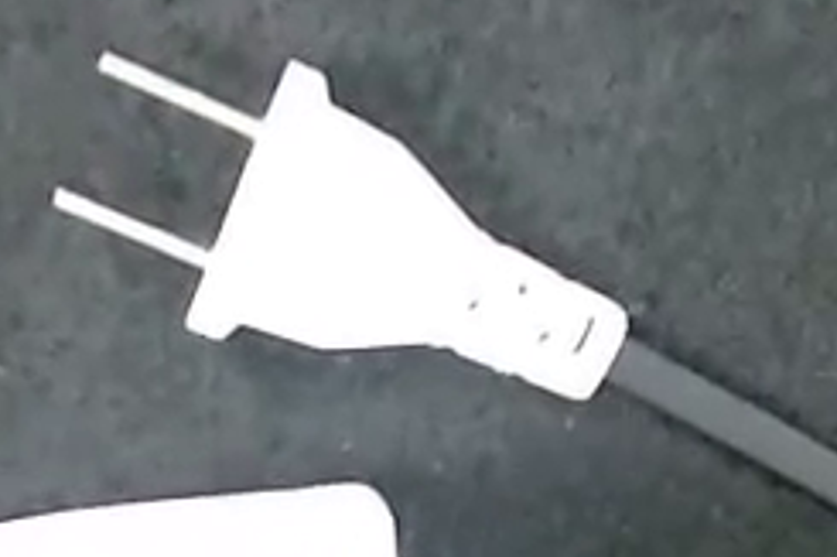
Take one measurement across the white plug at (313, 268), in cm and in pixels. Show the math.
Physical size: about 2.1 cm
Opposite edges: (264, 333), (405, 152)
Apparent size = sqrt((405 - 264)^2 + (333 - 152)^2) = 229 px
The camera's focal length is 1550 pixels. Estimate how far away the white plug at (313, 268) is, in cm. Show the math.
Distance = focal length * physical size / apparent size = 1550 * 2.1 / 229 = 14.2 cm
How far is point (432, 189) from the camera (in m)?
0.136
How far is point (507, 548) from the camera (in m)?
0.154
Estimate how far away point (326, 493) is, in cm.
15.1
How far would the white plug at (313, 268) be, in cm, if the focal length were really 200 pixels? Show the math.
Distance = focal length * physical size / apparent size = 200 * 2.1 / 229 = 1.8 cm
